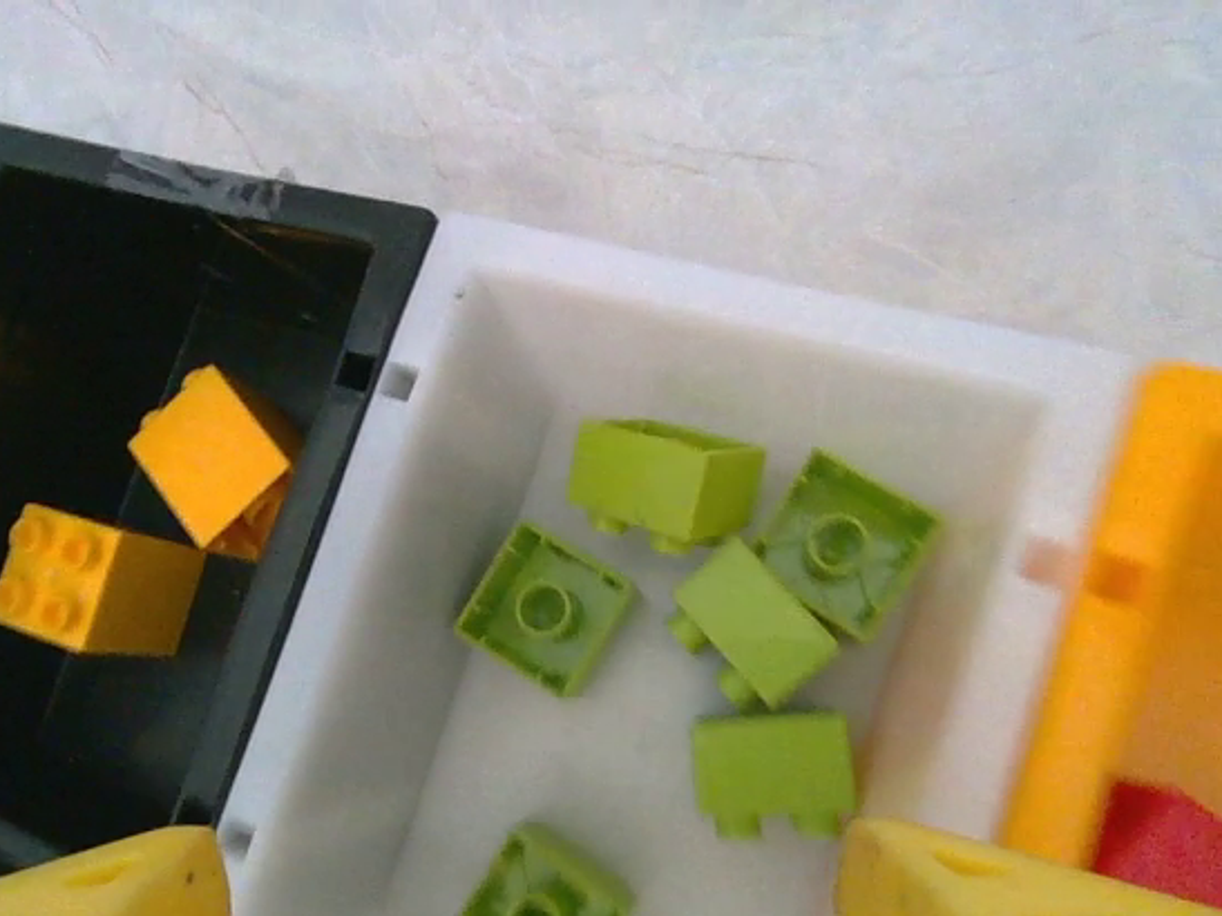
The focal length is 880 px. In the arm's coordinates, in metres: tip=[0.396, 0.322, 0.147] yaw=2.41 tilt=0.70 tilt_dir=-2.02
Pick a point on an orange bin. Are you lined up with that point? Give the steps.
Orange bin: at (1118, 604)
Spot straight below the gripper: (650, 789)
Offset right in the picture: about 0.077 m
Offset up in the picture: about 0.031 m
Picture right, in the arm's axes = (cos(yaw), sin(yaw)) = (cos(2.41), sin(2.41)) = (-0.744, 0.668)
Picture up, in the arm's axes = (-sin(yaw), cos(yaw)) = (-0.668, -0.744)
Move = offset right * picture right + offset up * picture up = 0.077 * (-0.744, 0.668) + 0.031 * (-0.668, -0.744) = (-0.078, 0.028) m
Target = tip + move = (0.396, 0.322) + (-0.078, 0.028) = (0.318, 0.350) m
Length of the move = sqrt((-0.078)^2 + 0.028^2) = 0.083 m
Lined up (within 0.02 m)? 0.083 >= 0.02, so no
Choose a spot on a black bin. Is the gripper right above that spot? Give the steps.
Black bin: at (34, 291)
Spot straight below the gripper: (650, 789)
Offset right in the picture: about -0.139 m
Offset up in the picture: about 0.120 m
Picture right, in the arm's axes = (cos(yaw), sin(yaw)) = (cos(2.41), sin(2.41)) = (-0.744, 0.668)
Picture up, in the arm's axes = (-sin(yaw), cos(yaw)) = (-0.668, -0.744)
Move = offset right * picture right + offset up * picture up = -0.139 * (-0.744, 0.668) + 0.120 * (-0.668, -0.744) = (0.023, -0.182) m
Target = tip + move = (0.396, 0.322) + (0.023, -0.182) = (0.419, 0.140) m
Length of the move = sqrt(0.023^2 + (-0.182)^2) = 0.183 m
Lined up (within 0.02 m)? 0.183 >= 0.02, so no
